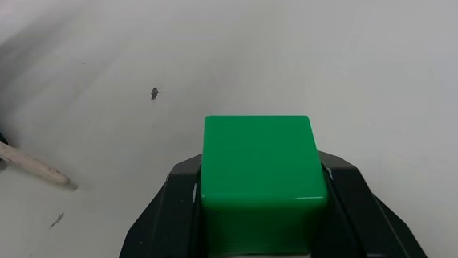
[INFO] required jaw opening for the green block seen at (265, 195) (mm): 28
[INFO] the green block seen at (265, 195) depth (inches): 3
